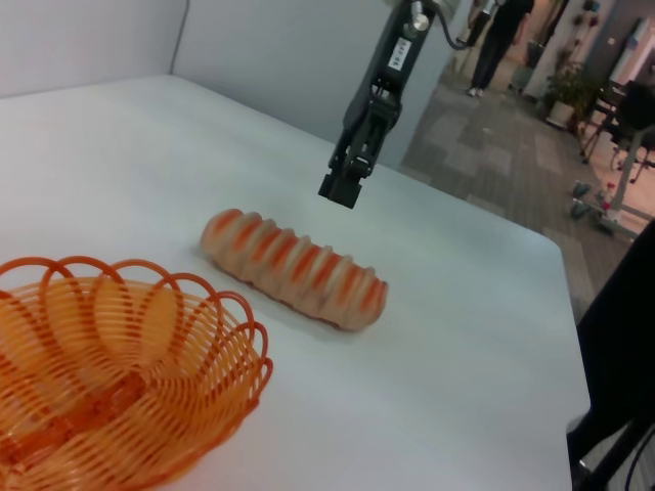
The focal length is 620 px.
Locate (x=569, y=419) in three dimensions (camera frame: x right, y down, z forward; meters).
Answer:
(0.167, 0.115, 0.424)

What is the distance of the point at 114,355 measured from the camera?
31.3cm

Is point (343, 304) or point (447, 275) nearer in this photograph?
point (343, 304)

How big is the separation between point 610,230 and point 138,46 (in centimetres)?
287.1

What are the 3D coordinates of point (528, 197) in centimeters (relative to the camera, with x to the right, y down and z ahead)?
(103.3, -25.4, 311.7)

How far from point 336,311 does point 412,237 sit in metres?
0.238

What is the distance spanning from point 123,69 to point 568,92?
4.386 meters

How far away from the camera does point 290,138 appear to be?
30.66 inches

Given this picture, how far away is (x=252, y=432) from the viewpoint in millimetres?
314

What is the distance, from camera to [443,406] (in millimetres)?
388

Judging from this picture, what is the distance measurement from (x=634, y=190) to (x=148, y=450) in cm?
392.3

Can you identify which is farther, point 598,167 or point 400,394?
point 598,167

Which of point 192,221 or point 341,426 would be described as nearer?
point 341,426

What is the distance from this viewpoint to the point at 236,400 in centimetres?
28.2

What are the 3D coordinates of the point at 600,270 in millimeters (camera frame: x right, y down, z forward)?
(1111, 86, 2502)

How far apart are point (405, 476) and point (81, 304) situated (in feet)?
0.613

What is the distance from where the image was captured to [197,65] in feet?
2.786

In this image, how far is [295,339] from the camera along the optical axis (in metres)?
0.398

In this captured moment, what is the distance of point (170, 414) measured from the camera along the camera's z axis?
29.1cm

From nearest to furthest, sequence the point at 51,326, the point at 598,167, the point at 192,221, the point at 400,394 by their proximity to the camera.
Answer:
the point at 51,326 → the point at 400,394 → the point at 192,221 → the point at 598,167

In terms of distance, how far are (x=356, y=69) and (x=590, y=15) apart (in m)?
4.175

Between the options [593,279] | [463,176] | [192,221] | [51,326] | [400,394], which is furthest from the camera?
[463,176]

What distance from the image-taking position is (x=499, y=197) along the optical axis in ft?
9.658
